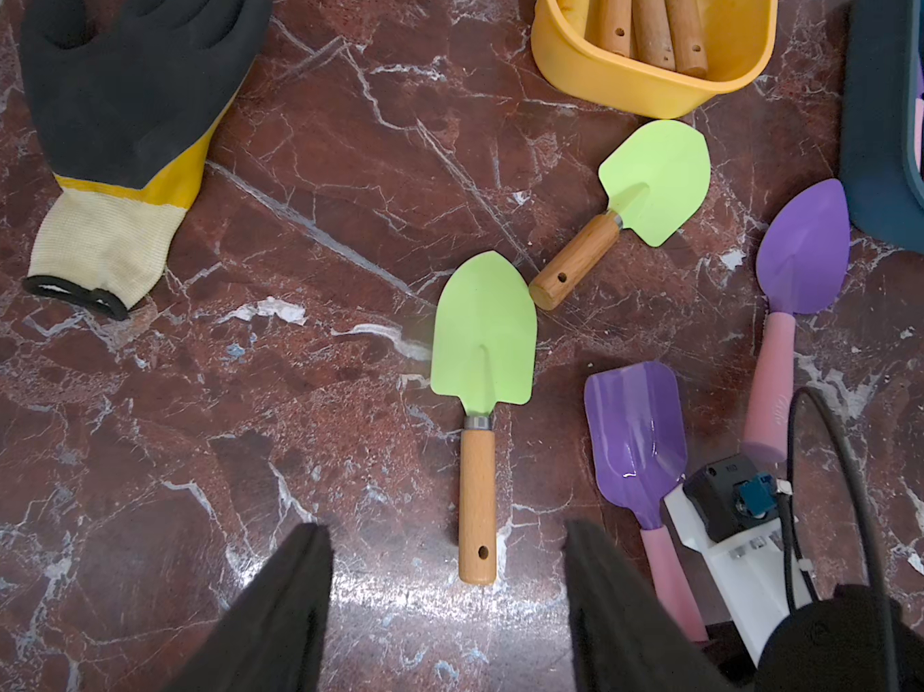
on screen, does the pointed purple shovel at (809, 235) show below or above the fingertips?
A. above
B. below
A.
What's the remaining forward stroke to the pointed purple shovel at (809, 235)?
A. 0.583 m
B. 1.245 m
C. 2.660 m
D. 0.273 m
D.
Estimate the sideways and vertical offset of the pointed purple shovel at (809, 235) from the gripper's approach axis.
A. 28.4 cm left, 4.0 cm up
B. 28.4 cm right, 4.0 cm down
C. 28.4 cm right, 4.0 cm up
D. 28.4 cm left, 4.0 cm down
B.
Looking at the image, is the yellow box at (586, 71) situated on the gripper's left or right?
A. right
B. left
A.
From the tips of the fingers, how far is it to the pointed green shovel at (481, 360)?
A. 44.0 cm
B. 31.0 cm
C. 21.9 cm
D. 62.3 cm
C.
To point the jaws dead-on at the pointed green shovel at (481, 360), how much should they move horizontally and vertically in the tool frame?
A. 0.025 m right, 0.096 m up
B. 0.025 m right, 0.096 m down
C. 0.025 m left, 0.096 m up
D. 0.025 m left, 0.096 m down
B.
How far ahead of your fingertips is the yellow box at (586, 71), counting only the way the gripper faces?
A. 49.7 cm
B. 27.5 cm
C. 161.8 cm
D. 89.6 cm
B.
